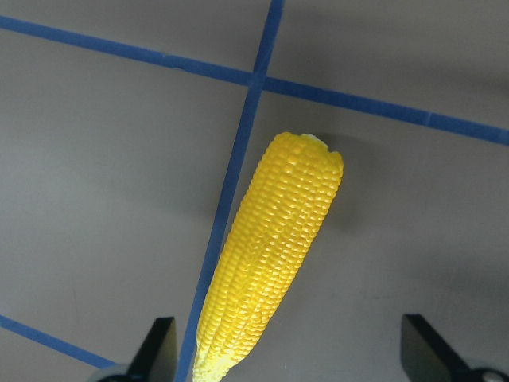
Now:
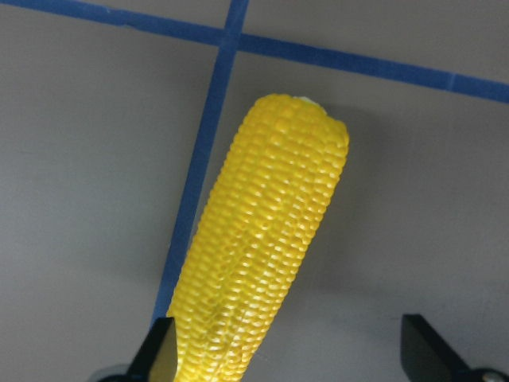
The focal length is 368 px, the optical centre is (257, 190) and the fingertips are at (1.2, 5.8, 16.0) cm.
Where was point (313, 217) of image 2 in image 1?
[314, 223]
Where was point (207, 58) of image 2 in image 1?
[239, 95]
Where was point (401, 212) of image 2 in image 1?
[385, 217]
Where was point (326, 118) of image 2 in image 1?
[325, 153]
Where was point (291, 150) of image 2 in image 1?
[298, 177]
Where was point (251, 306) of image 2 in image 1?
[268, 285]
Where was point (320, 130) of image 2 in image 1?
[319, 164]
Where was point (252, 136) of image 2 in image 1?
[271, 165]
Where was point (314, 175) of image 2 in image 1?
[315, 195]
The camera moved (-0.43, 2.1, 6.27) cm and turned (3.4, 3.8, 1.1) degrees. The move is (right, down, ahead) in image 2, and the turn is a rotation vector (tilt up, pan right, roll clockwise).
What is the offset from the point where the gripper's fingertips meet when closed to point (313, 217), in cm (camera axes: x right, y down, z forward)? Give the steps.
In image 1: (314, 223)
Lens distortion: small
Without the rotation = (314, 223) rotated by (-3.4, -3.8, -1.1) degrees = (290, 244)
Shift in y = 244 - 217 = 27 px
Pixels from centre = 244 - 190 = 54 px
Depth = (focal length * move down - pixels from centre * move ahead) / shift = (368 * 2.1 - 54 * 6.27) / 27 = (772.8 - 338.58) / 27 = 434.22 / 27 = 16.1 cm
Right of the camera = (x - centre x) * depth / focal length = (313 - 257) * 16.1 / 368 = 2.5 cm
Down from the camera = (y - centre y) * depth / focal length = (217 - 190) * 16.1 / 368 = 1.2 cm
From the fingertips = (right, down, depth) - fingertips = (2.5, 1.2, 16.1) - (1.2, 5.8, 16.0) = (1.3, -4.6, 0.1) cm
Is that point where the fingertips would close? no
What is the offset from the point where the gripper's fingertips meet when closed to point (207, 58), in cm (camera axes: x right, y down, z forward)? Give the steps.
In image 1: (239, 95)
Lens distortion: small
Without the rotation = (239, 95) rotated by (-3.4, -3.8, -1.1) degrees = (213, 118)
Shift in y = 118 - 58 = 60 px
Pixels from centre = 118 - 190 = -72 px
Depth = (focal length * move down - pixels from centre * move ahead) / shift = (368 * 2.1 - (-72) * 6.27) / 60 = (772.8 - (-451.44)) / 60 = 1224.24 / 60 = 20.4 cm
Right of the camera = (x - centre x) * depth / focal length = (207 - 257) * 20.4 / 368 = -2.8 cm
Down from the camera = (y - centre y) * depth / focal length = (58 - 190) * 20.4 / 368 = -7.3 cm
From the fingertips = (right, down, depth) - fingertips = (-2.8, -7.3, 20.4) - (1.2, 5.8, 16.0) = (-4.0, -13.1, 4.4) cm
Is that point where the fingertips would close? no
